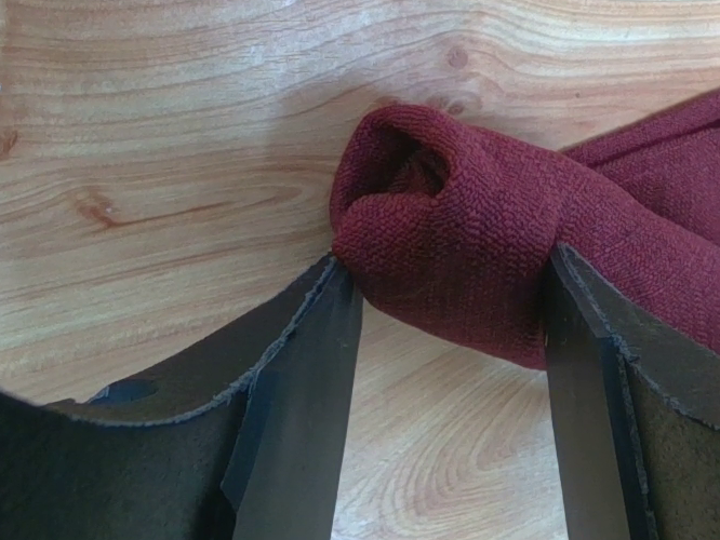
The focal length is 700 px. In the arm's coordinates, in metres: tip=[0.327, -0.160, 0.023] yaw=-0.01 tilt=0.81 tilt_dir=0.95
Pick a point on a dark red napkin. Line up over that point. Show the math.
Dark red napkin: pixel (485, 238)
Spot straight below the gripper: (451, 261)
Error right in the image ≈ 0.002 m
Error up in the image ≈ 0.008 m
Image right, in the arm's axes = (cos(yaw), sin(yaw)) = (cos(-0.01), sin(-0.01)) = (1.000, -0.010)
Image up, in the arm's axes = (-sin(yaw), cos(yaw)) = (0.010, 1.000)
Move = error right × image right + error up × image up = 0.002 × (1.000, -0.010) + 0.008 × (0.010, 1.000) = (0.002, 0.008) m
Goal = tip + move = (0.327, -0.160) + (0.002, 0.008) = (0.329, -0.152) m
Distance to move = √(0.002² + 0.008²) = 0.008 m
Lined up before moving (within 0.02 m)? 0.008 < 0.02, so yes
